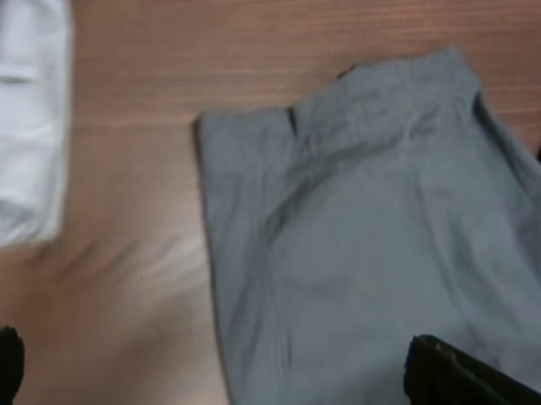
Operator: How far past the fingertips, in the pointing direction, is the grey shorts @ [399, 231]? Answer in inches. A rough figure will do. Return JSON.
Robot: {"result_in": 9}
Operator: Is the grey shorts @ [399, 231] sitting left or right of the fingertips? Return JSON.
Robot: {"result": "right"}
